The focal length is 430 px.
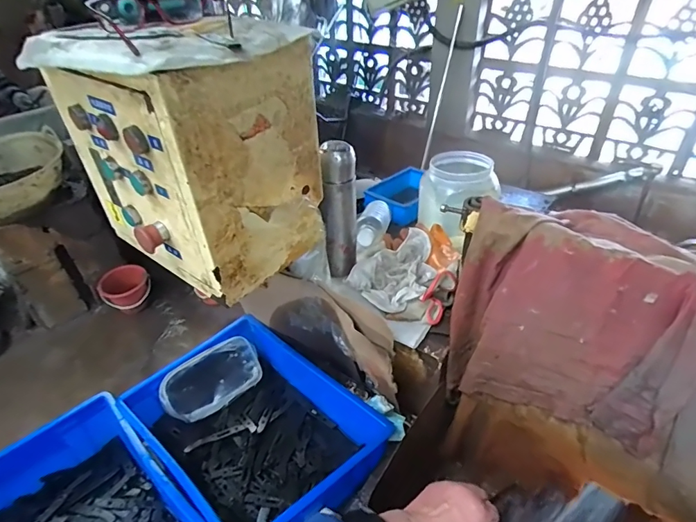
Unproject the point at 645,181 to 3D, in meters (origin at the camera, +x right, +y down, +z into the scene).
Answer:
(1.340, -0.354, 1.950)

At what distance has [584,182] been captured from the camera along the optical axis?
2221 millimetres

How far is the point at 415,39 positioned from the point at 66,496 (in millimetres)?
2730

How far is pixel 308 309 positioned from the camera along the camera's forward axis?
29.75 inches

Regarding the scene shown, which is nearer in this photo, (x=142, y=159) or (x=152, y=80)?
(x=152, y=80)

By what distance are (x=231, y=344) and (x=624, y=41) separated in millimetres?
2191

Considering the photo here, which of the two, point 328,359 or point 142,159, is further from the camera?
point 328,359

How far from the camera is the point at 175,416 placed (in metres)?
0.80

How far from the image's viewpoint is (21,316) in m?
1.85

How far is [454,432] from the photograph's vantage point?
661 millimetres

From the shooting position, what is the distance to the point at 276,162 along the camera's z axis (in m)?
0.53

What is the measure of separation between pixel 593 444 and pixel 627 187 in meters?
1.93

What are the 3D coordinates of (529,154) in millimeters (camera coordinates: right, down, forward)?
(1017, -594, 2420)

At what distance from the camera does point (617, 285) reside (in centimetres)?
49.8

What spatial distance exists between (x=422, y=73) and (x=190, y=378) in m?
2.46

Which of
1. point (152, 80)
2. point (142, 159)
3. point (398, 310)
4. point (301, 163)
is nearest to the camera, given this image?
point (152, 80)

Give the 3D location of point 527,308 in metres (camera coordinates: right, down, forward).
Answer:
(0.228, 0.060, 0.543)

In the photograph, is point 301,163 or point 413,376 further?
point 413,376

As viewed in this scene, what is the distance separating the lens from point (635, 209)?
6.660 ft

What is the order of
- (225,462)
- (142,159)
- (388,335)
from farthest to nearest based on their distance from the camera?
(225,462)
(388,335)
(142,159)

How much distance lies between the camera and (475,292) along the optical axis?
1.974ft

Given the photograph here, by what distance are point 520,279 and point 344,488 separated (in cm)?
41.1

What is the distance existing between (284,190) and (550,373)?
0.40m
